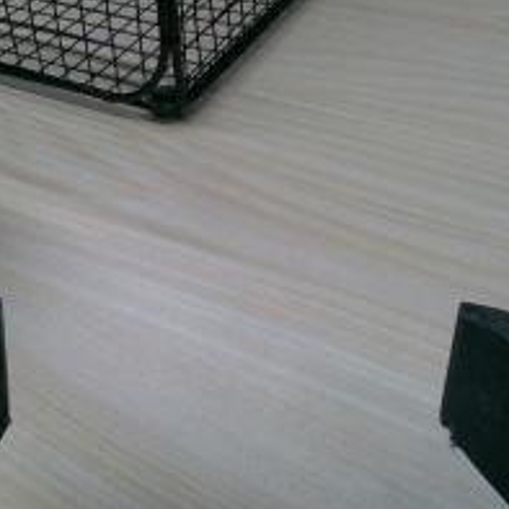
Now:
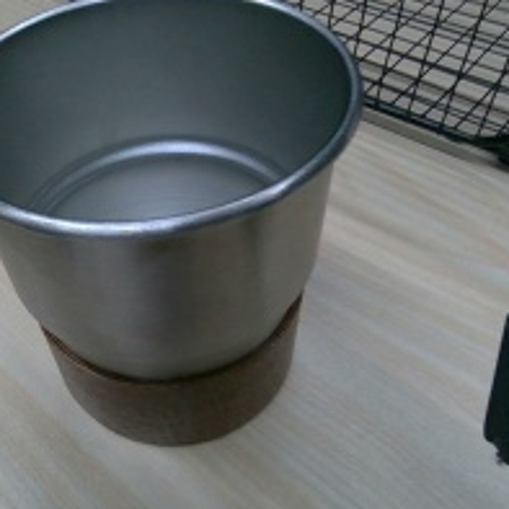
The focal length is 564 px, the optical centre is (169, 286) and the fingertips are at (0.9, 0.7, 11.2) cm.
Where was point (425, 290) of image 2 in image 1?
[63, 227]
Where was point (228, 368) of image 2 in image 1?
out of view
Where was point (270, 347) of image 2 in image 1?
out of view
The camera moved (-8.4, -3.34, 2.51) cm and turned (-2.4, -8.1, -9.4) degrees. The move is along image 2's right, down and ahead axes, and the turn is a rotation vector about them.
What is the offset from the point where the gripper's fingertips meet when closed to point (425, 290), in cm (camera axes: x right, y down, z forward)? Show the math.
Match in image 1: (63, 227)
Lens distortion: small
Without the rotation = (63, 227) rotated by (2.4, 8.1, 9.4) degrees = (156, 194)
Disparity in x = 156 - 425 = -269 px
Pixels from centre = 156 - 169 = -13 px
Depth = (focal length × move right - pixels from centre × move ahead) / disparity = (564 × (-8.4) - (-13) × 2.51) / (-269) = (-4737.6 - (-32.63)) / (-269) = -4704.97 / (-269) = 17.5 cm
Right of the camera = (x - centre x) × depth / focal length = (425 - 169) × 17.5 / 564 = 7.9 cm
Down from the camera = (y - centre y) × depth / focal length = (290 - 286) × 17.5 / 564 = 0.1 cm
From the fingertips = (right, down, depth) - fingertips = (7.9, 0.1, 17.5) - (0.9, 0.7, 11.2) = (7.0, -0.6, 6.3) cm
Between the fingers? no
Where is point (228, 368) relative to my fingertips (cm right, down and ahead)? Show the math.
Match in image 1: out of view, so can't triangulate
Depth ≈ 12.7 cm
Right of the camera = (x - centre x) × depth / focal length = (228 - 169) × 12.7 / 564 = 1.3 cm
Down from the camera = (y - centre y) × depth / focal length = (368 - 286) × 12.7 / 564 = 1.8 cm
From the fingertips = (right, down, depth) - fingertips = (1.3, 1.8, 12.7) - (0.9, 0.7, 11.2) = (0.4, 1.1, 1.5) cm
Between the fingers? maybe
